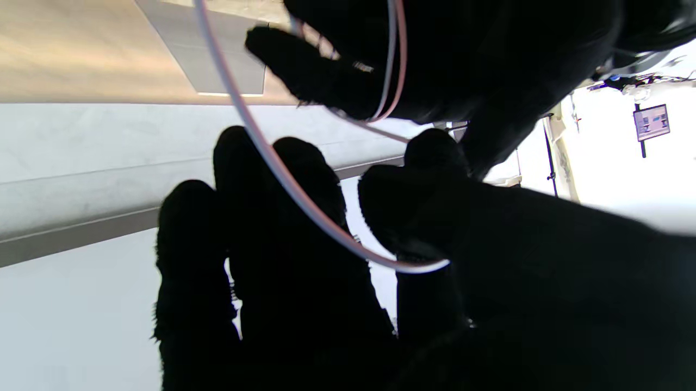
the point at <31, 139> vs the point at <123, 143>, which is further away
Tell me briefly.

The point at <123, 143> is further away.

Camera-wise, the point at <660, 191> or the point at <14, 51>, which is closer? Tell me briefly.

The point at <14, 51>, I think.

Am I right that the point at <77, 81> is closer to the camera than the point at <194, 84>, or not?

Yes.

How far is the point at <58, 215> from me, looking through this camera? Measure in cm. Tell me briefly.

Estimated at 34.7 cm.

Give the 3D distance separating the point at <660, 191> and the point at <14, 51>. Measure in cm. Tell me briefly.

Just about 414.1 cm.

